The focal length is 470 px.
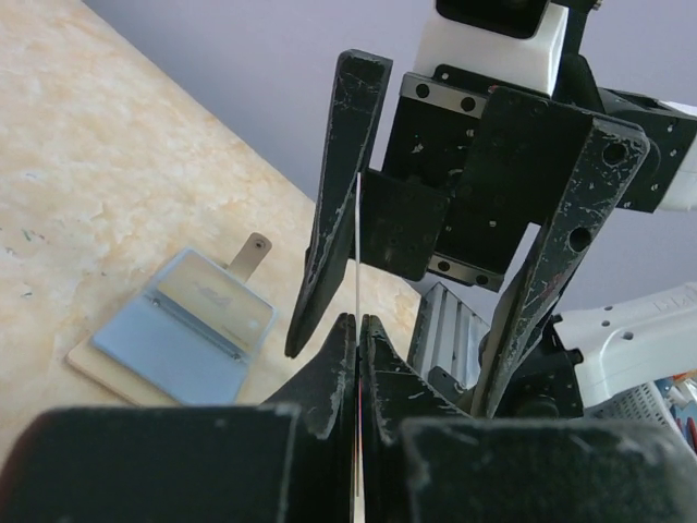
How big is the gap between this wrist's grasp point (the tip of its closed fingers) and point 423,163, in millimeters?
93

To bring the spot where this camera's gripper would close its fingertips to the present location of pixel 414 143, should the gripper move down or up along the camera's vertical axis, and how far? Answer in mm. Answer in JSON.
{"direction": "up", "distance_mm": 72}

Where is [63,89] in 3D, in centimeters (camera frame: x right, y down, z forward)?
(-27.7, -16.7, 45.9)

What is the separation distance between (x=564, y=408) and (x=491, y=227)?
22.3 centimetres

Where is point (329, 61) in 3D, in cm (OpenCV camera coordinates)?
(-2.6, -27.5, 64.6)

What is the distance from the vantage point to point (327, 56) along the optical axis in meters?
0.64

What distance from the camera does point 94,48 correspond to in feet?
1.81

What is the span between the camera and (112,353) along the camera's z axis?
28.5 centimetres

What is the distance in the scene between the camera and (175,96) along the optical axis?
0.60 metres

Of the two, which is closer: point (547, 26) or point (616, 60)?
point (547, 26)

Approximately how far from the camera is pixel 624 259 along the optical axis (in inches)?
25.86

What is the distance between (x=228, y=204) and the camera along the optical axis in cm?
50.6

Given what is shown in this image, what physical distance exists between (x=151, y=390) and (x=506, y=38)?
0.887 ft

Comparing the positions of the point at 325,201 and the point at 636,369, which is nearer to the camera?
the point at 325,201

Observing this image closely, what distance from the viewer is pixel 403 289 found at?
2.094 ft

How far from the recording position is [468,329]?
0.67 m

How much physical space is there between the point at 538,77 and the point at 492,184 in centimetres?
4.5

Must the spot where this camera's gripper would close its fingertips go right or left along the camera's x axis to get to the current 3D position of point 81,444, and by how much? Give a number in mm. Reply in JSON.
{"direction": "left", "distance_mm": 22}

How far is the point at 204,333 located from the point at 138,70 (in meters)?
0.40

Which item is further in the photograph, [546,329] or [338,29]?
[338,29]

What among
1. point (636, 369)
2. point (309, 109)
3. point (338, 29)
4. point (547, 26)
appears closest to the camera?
point (547, 26)

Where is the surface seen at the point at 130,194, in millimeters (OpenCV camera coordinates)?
(-191, -59, 415)

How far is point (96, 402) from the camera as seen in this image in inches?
10.77

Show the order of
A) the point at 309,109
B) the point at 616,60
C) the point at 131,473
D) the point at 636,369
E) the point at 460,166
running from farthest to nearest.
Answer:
the point at 309,109, the point at 616,60, the point at 636,369, the point at 460,166, the point at 131,473

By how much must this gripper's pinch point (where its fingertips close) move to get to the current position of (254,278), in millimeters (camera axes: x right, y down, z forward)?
(-92, -3, 299)

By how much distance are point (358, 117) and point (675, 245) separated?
0.63m
